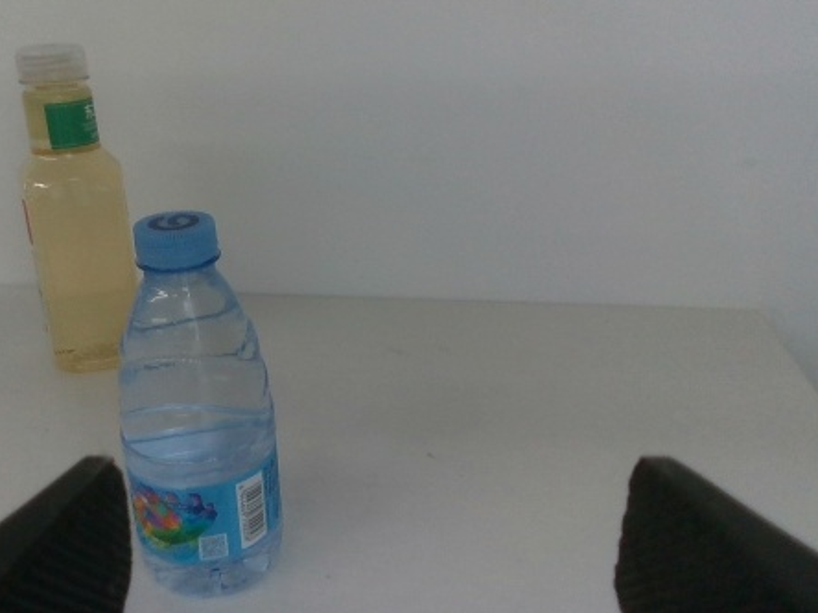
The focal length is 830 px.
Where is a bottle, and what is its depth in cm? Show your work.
Pixel: (196, 398)
Edges: (120, 409), (270, 398)
Apparent span = sqrt((270 - 120)^2 + (409 - 398)^2) = 150 px
True span ≈ 6.0 cm
Distance from the camera = focal length * true span / apparent span = 830 * 6.0 / 150 = 33.2 cm
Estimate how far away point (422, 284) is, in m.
0.65
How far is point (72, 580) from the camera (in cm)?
9.7
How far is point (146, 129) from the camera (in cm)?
63.8
